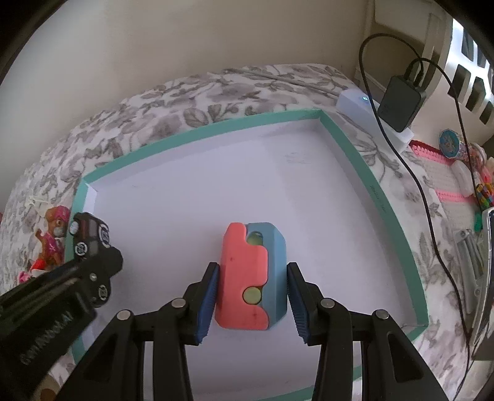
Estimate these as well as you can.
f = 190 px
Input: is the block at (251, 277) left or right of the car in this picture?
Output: right
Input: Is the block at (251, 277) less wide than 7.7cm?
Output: Yes
